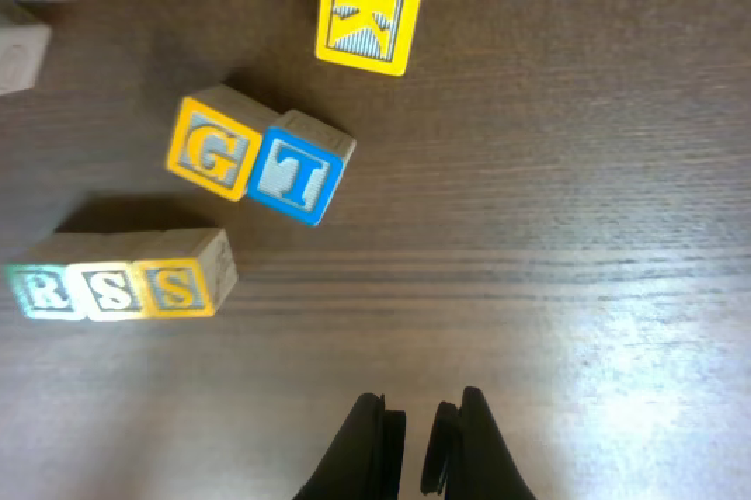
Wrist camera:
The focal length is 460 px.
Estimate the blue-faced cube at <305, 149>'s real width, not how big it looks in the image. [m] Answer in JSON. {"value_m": 0.030}
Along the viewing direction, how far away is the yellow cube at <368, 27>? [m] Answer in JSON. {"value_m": 0.143}
